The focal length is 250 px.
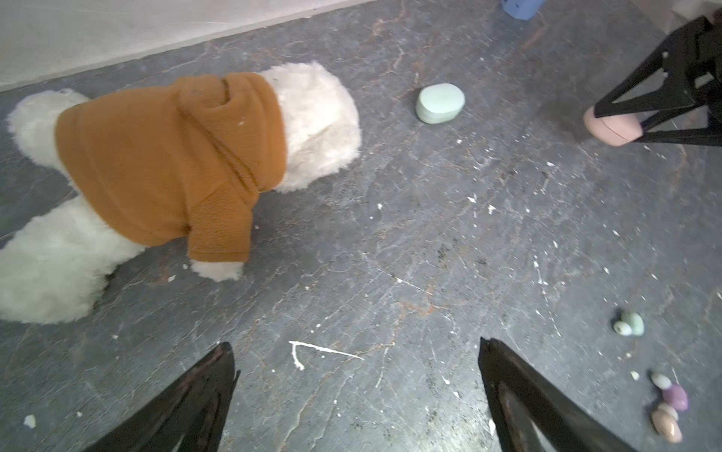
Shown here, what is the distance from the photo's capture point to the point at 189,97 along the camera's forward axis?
18.0 cm

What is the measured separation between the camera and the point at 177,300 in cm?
23.3

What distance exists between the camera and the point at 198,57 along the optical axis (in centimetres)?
32.6

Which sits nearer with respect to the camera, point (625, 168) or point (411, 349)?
point (411, 349)

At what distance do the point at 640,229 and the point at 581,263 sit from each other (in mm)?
101

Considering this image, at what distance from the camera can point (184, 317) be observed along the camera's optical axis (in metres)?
0.23

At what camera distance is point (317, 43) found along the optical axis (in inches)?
13.96

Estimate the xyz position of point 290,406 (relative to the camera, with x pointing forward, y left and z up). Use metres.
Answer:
(0.216, 0.060, -0.154)

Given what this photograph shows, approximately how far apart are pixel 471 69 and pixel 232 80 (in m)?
0.33

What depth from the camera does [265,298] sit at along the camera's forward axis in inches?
9.53

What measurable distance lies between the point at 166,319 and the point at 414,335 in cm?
22.9

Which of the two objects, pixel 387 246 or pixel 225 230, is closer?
pixel 225 230

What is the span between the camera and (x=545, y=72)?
0.39 meters

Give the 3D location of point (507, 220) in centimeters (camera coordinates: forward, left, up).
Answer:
(29.5, -17.2, -0.7)

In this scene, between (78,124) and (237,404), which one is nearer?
(78,124)

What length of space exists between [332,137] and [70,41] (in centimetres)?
36.6

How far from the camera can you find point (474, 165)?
31.5 cm
